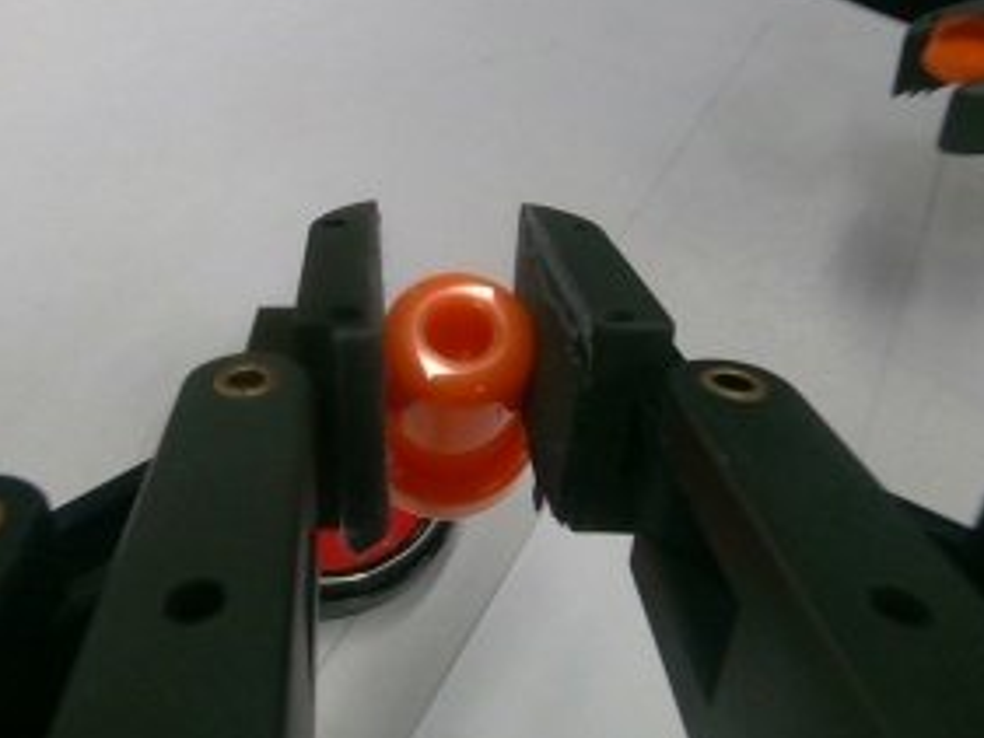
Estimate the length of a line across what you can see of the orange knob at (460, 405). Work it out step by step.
True span ≈ 3.3 cm
Edge pixels: (460, 274), (460, 515)
Apparent span = 515 - 274 = 241 px
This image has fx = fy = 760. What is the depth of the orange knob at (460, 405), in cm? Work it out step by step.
Depth = focal length · true span / apparent span = 760 · 3.3 / 241 = 10.4 cm
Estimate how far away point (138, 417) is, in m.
0.184
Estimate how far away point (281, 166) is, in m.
0.251
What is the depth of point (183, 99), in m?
0.265
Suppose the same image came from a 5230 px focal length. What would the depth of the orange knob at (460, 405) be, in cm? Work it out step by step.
Depth = focal length · true span / apparent span = 5230 · 3.3 / 241 = 71.6 cm
